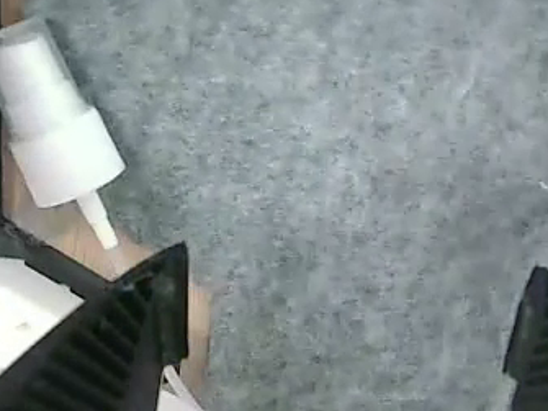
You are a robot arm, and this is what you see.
Give me the depth of the spot at pixel (352,257). Round it. Answer in a sentence. -> It's 8 inches away.
How much is the distance from the spot at pixel (134,110) to the spot at pixel (352,257)? Round it. Tell me briefly. -> Somewhere around 3 inches.
Who is nearer to the camera, the spot at pixel (301,162) or the spot at pixel (49,123)? Answer in a sentence. -> The spot at pixel (49,123) is in front.
From this vantage point, how far off is the spot at pixel (134,110)? Round it. Answer in a sentence. -> The depth is 7 inches.
Camera-to-spot at pixel (82,130) range? Round it. Answer in a sentence. -> The camera is 7 inches from the spot at pixel (82,130).
what is distance of the spot at pixel (108,239) to the camera
Round it. Answer in a sentence. -> Its depth is about 7 inches.
8 inches — is the spot at pixel (59,89) closer than that to the camera? (Y/N) -> Y.
how far is it the spot at pixel (301,162) to the spot at pixel (82,130)
Round it. Tell me briefly. -> About 2 inches apart.
